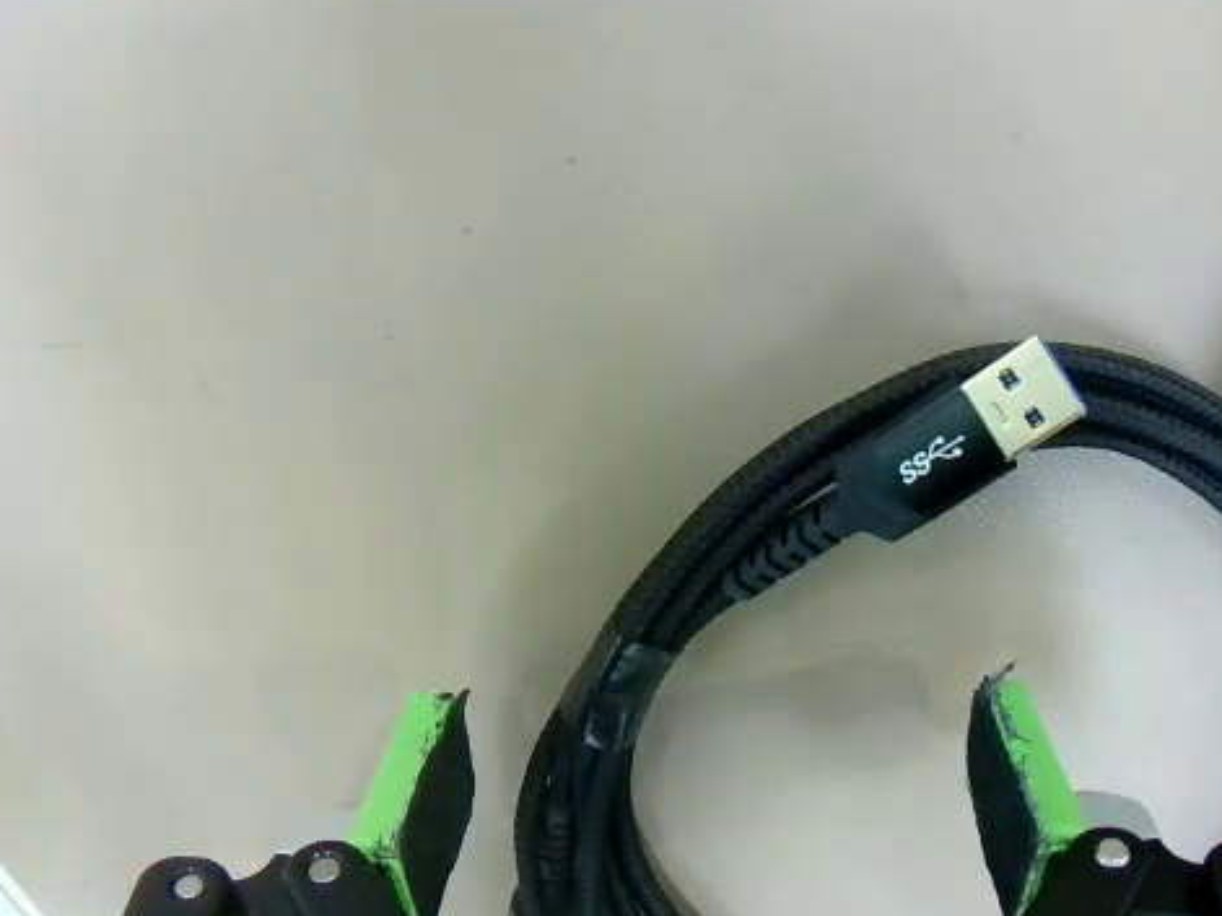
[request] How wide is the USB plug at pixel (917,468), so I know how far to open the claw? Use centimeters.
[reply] Around 1.4 centimeters across.
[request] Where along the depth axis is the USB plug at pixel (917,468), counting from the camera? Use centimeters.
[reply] Depth: 12.6 centimeters.
